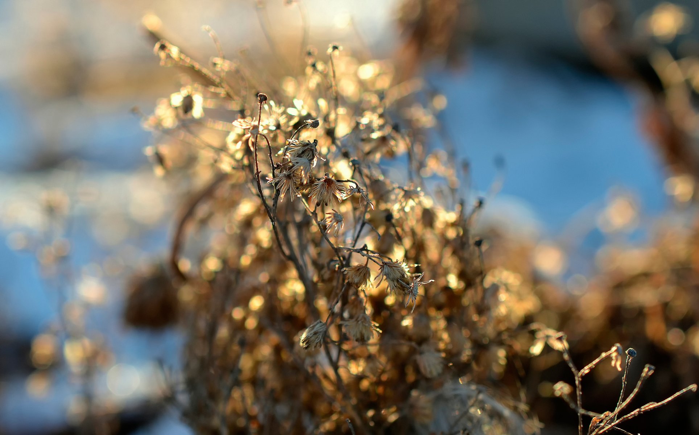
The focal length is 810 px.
A straight line from the thin stem located at x=624, y=377 to the dried seed pod located at x=152, y=299 would be 25.2 cm long.
The span of the dried seed pod located at x=152, y=299 from edge to edge is 2.9 cm.
From the viewpoint of this photo, the thin stem located at x=624, y=377 is 28.6 cm away.
The dried seed pod located at x=152, y=299 has a depth from the camera of 43.4 cm.
